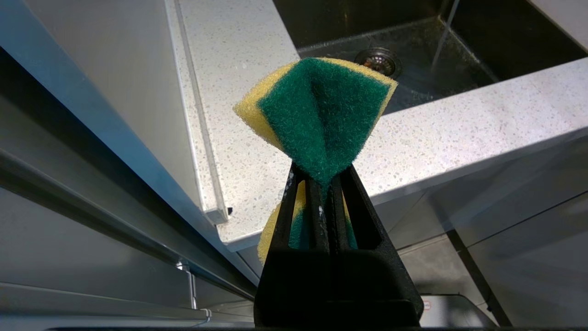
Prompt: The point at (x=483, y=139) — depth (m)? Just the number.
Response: 0.371

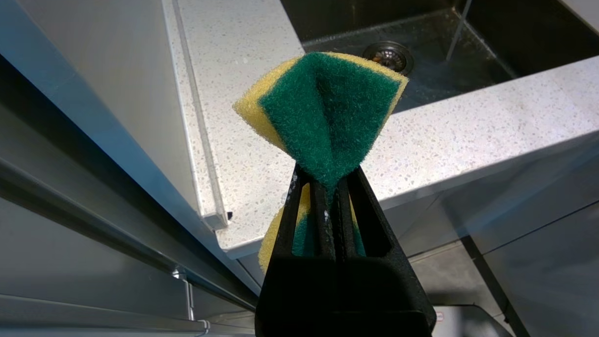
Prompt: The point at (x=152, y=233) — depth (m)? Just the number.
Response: 0.266

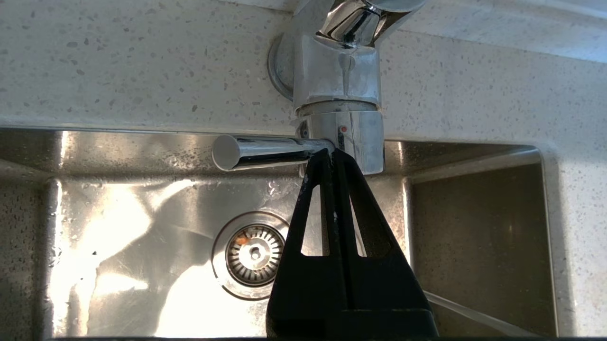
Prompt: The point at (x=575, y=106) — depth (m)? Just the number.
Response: 0.377

